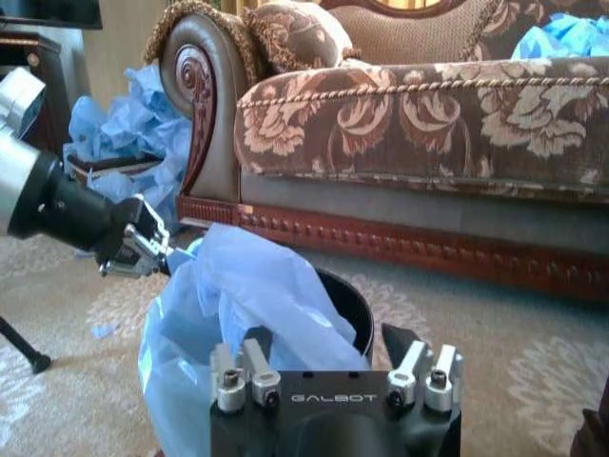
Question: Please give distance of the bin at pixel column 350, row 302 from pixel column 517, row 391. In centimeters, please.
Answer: 45.5 cm

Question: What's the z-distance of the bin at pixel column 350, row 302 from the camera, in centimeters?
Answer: 39.7 cm

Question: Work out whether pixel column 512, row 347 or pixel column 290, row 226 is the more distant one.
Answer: pixel column 290, row 226

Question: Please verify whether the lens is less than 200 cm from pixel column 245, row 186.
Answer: yes

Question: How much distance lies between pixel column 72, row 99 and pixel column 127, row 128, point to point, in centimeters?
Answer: 94.3 cm

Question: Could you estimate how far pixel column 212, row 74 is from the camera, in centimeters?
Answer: 94.9 cm

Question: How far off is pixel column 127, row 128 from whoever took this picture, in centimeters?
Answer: 131.8 cm

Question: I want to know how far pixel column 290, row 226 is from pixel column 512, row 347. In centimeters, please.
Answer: 62.5 cm

